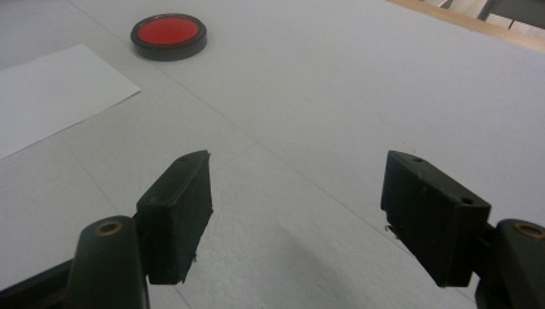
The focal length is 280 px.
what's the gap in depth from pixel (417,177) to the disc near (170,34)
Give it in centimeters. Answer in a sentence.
The additional distance from the camera to the disc near (170,34), beyond pixel (417,177), is 17.8cm.

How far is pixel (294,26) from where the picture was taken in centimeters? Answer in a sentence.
Pixel (294,26) lies at roughly 30.3cm from the camera.

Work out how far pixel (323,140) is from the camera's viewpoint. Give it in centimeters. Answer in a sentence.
In camera coordinates, pixel (323,140) has a depth of 19.4cm.

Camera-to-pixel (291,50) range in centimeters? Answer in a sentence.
From the lens, pixel (291,50) is about 27.0cm away.

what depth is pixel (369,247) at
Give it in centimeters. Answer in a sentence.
The camera depth at pixel (369,247) is 14.4cm.

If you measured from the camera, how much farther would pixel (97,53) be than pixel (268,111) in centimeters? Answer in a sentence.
Depth-wise, pixel (97,53) exceeds pixel (268,111) by 4.2cm.

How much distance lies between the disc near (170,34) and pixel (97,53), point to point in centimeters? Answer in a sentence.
The distance separating the disc near (170,34) and pixel (97,53) is roughly 6.9cm.

